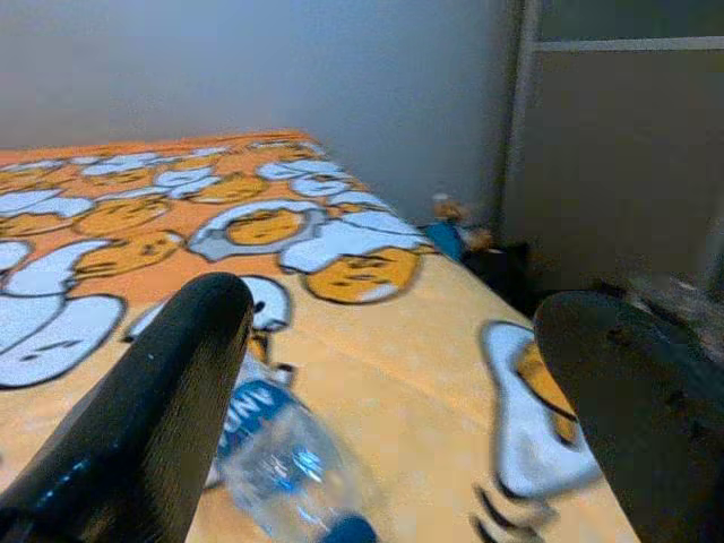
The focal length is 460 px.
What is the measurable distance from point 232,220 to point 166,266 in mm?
144

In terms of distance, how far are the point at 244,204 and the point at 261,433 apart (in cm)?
52.0

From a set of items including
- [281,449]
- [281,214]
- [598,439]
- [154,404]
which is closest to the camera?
[154,404]

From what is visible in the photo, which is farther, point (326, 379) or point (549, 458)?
point (326, 379)

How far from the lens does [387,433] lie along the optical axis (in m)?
0.288

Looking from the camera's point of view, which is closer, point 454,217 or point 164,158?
point 164,158

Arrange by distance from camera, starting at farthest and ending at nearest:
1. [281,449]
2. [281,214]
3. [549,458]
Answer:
[281,214] > [549,458] > [281,449]

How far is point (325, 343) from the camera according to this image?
37.4 centimetres

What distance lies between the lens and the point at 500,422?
0.970 feet

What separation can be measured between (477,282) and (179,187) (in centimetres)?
56.4

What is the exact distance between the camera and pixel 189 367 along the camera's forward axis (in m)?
0.068

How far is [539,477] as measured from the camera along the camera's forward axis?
10.28 inches

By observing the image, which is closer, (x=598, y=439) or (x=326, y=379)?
(x=598, y=439)

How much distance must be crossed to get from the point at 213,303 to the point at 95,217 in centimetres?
71.6

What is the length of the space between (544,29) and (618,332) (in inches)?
51.52

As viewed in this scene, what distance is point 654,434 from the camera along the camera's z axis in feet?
0.232

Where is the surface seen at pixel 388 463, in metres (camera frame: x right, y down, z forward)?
(0.016, 0.116, 0.269)

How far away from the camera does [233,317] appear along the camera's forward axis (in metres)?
0.090

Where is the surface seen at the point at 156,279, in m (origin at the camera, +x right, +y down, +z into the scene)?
(-0.220, 0.015, 0.494)

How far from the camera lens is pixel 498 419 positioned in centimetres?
29.8

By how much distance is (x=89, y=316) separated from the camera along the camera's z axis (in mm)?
432

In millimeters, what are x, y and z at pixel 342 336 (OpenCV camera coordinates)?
(-15, 59, 381)

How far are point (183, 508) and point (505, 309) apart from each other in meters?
0.403
